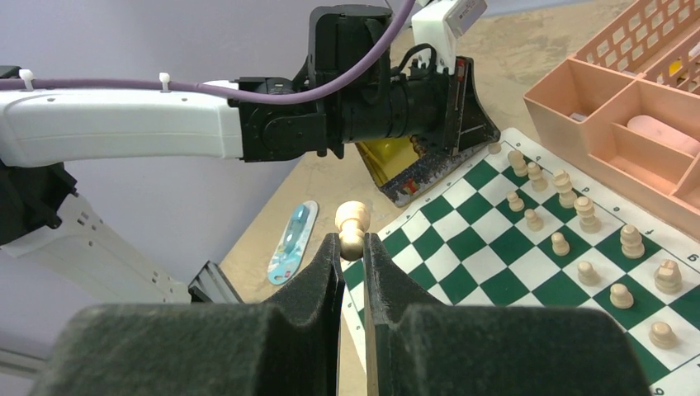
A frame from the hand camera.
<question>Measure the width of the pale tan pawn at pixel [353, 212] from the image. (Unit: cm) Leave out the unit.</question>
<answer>1</answer>
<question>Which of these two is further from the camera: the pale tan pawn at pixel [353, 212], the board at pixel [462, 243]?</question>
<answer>board</answer>
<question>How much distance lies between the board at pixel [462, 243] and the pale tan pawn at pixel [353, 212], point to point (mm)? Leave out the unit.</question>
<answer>312</answer>
